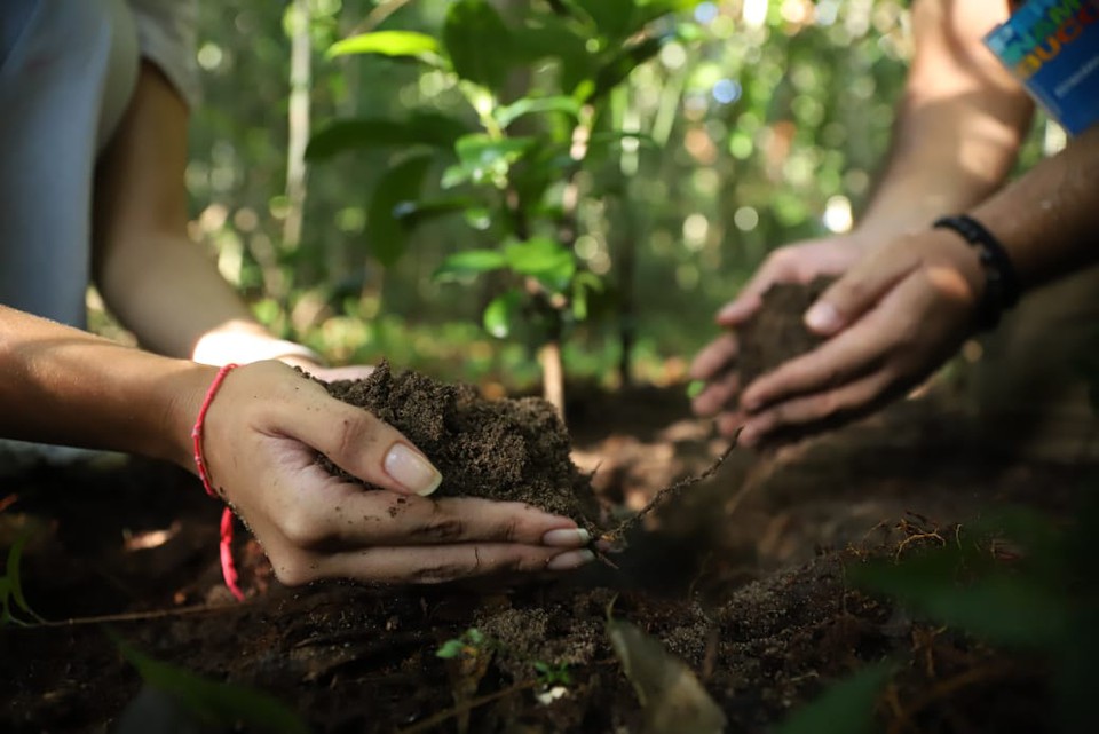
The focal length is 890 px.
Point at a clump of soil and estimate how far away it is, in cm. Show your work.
Pixel: (479, 440)
Endpoints: (330, 383), (598, 502)
Size in pixels = sqrt((598 - 330)^2 + (502 - 383)^2) = 293 px
True size: about 11.5 cm
Depth = focal length * true size / size in pixels = 890 * 11.5 / 293 = 34.9 cm
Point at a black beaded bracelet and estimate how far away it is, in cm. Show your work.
Pixel: (991, 267)
Endpoints: (964, 214), (1006, 309)
Size in pixels = sqrt((1006 - 964)^2 + (309 - 214)^2) = 104 px
True size: about 5.9 cm
Depth = focal length * true size / size in pixels = 890 * 5.9 / 104 = 50.5 cm
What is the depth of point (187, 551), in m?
0.462
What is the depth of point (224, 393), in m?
0.331
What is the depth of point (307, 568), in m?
0.323
